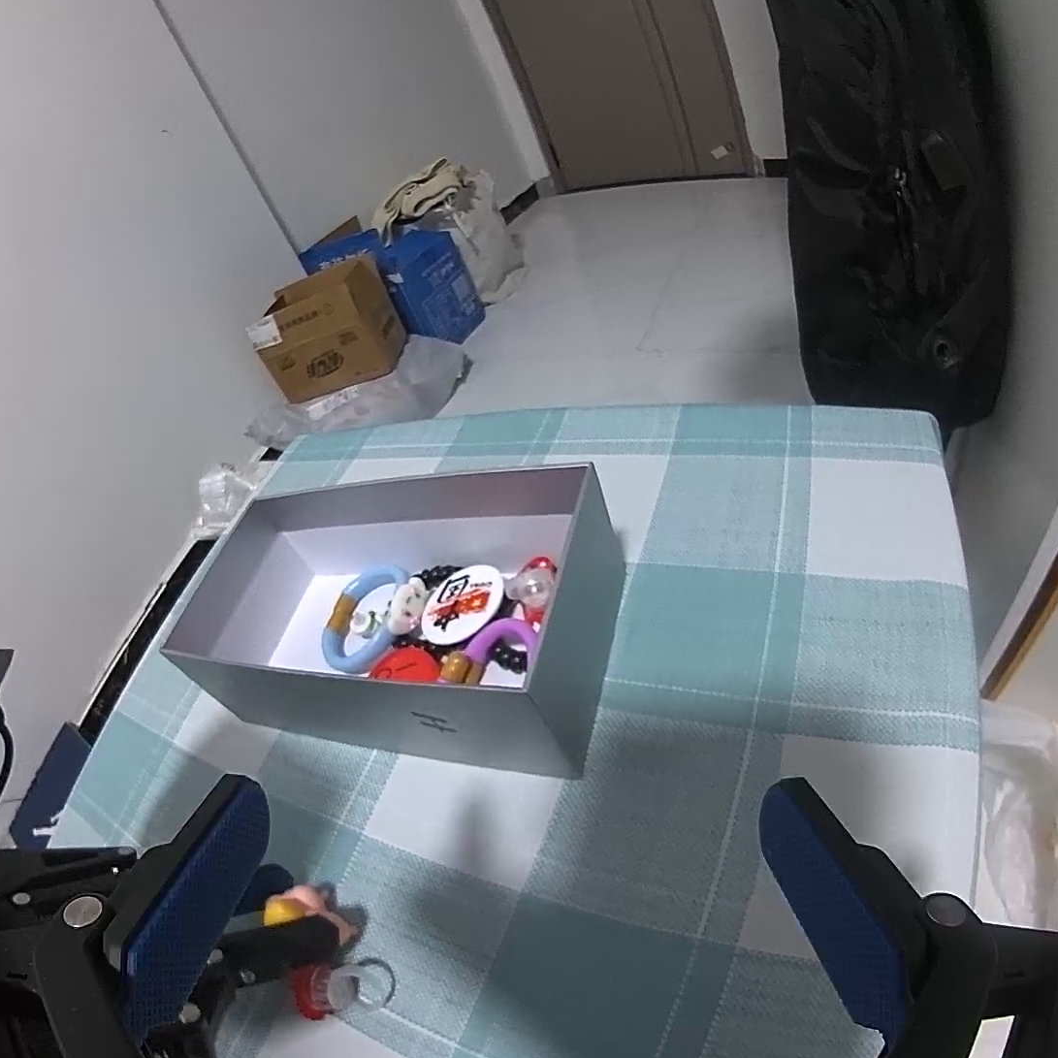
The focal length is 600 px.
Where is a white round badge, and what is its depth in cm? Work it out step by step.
Position in the image: (471, 594)
Edges: (423, 639), (500, 573)
Apparent size = sqrt((500 - 423)^2 + (639 - 573)^2) = 101 px
True size ≈ 4.3 cm
Distance = focal length * true size / apparent size = 600 * 4.3 / 101 = 25.5 cm
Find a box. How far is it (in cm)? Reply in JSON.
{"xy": [245, 638], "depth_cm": 28.1}
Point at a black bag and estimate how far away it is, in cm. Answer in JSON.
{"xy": [897, 196], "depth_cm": 23.9}
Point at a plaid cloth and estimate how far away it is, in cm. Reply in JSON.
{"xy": [611, 1014], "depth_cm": 15.1}
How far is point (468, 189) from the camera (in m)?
1.257
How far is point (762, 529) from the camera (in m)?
0.246
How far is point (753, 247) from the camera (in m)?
1.324
